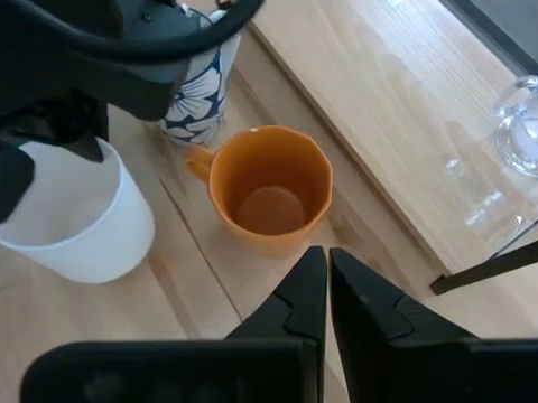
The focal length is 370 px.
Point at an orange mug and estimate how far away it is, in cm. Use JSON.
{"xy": [266, 175], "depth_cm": 32.8}
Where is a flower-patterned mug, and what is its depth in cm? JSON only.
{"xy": [188, 124], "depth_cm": 32.0}
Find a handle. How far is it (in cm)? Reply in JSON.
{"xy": [198, 158], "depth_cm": 27.4}
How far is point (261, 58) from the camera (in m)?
0.412
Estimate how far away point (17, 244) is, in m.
0.216
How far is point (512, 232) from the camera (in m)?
0.308
